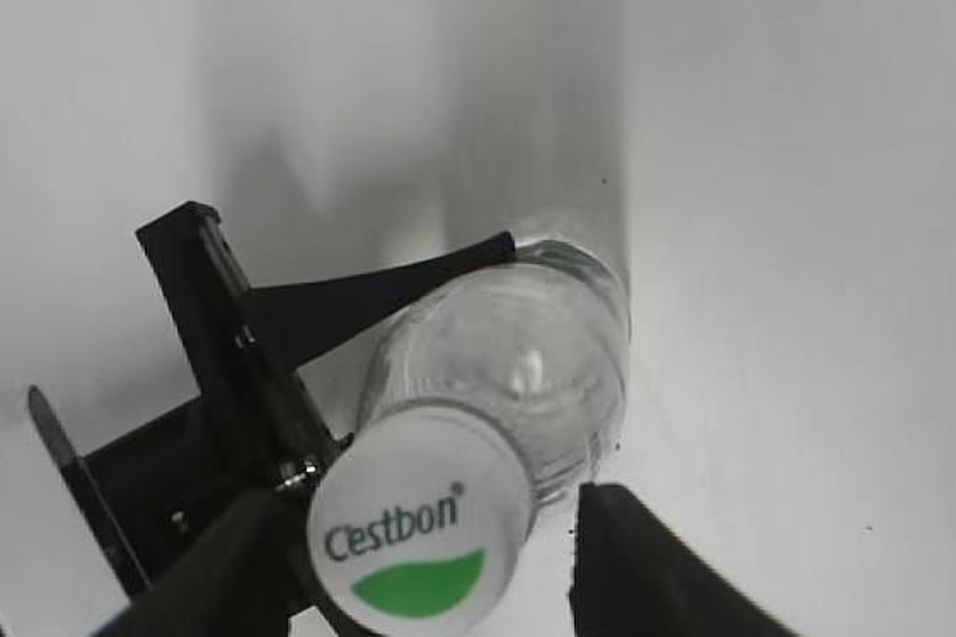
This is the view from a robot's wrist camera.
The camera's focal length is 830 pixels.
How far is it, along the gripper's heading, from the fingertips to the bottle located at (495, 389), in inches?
1.8 in.
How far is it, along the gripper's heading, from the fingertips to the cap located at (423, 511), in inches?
0.3 in.
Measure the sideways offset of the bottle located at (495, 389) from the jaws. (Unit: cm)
Right by 1.3 cm.
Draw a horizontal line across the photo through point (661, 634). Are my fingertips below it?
No.
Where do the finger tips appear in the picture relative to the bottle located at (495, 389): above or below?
Below.
